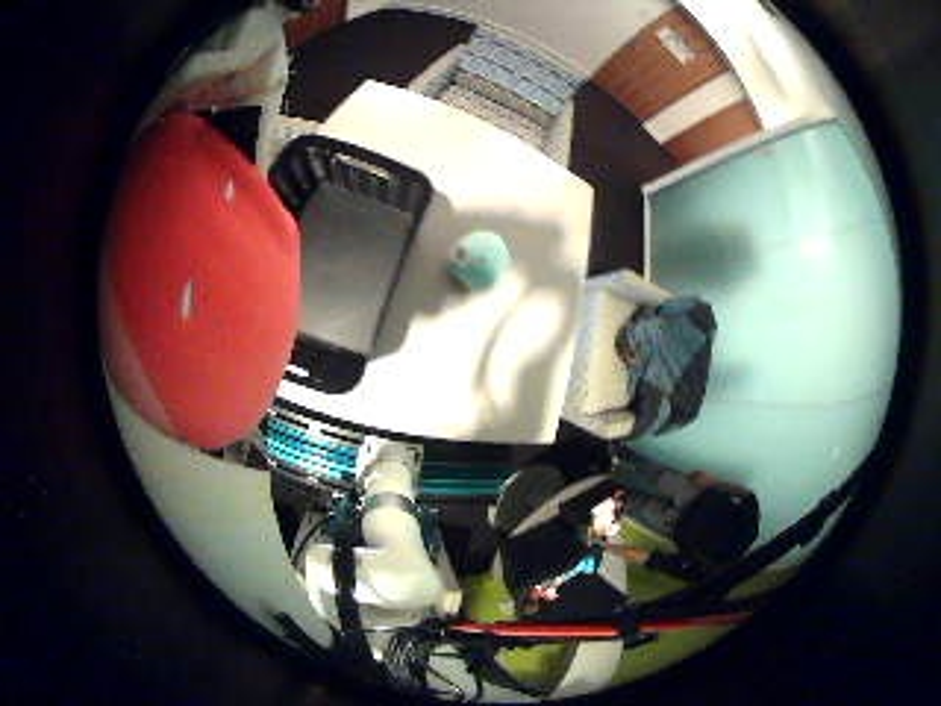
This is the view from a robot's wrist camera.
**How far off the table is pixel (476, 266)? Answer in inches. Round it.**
about 4 inches

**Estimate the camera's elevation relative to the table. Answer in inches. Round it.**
about 18 inches

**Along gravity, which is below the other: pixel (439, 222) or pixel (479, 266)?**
pixel (439, 222)

